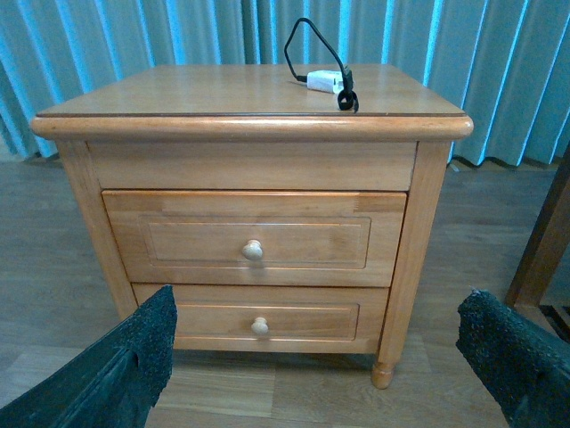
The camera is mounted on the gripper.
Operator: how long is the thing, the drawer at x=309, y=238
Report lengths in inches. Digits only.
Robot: 14.4
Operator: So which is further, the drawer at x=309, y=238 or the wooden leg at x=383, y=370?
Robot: wooden leg
